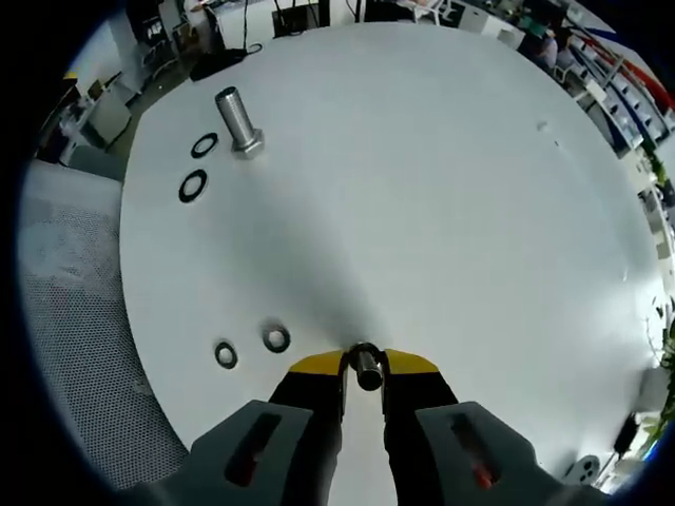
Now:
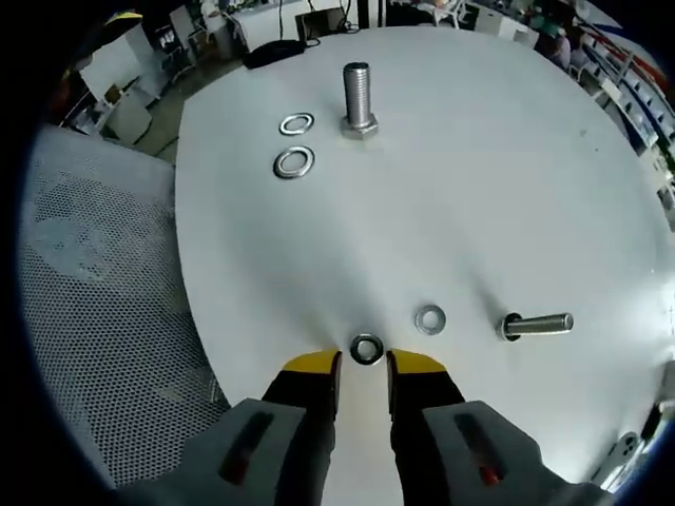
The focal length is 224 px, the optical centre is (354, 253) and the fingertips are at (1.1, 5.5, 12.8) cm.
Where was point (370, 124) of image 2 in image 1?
[254, 142]
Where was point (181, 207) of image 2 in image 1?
[123, 223]
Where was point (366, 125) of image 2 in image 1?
[250, 144]
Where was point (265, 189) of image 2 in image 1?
[173, 210]
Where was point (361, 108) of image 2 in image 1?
[241, 129]
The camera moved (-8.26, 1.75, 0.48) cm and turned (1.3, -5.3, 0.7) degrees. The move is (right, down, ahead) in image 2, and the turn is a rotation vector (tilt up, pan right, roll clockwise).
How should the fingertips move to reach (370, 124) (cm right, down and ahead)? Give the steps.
Match in image 1: (254, 142)
Lens distortion: too large to triangulate
Depth ≈ 16.3 cm
Right of the camera ≈ 1.4 cm
Down from the camera ≈ -10.6 cm
Offset = (right, down, depth) - fingertips = (1.4, -10.6, 16.3) - (1.1, 5.5, 12.8) = (0.3, -16.1, 3.5) cm
Between the fingers? no
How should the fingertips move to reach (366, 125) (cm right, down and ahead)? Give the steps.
Match in image 1: (250, 144)
Lens distortion: too large to triangulate
Depth ≈ 16.3 cm
Right of the camera ≈ 1.0 cm
Down from the camera ≈ -10.5 cm
Offset = (right, down, depth) - fingertips = (1.0, -10.5, 16.3) - (1.1, 5.5, 12.8) = (-0.1, -16.0, 3.5) cm
Between the fingers? no
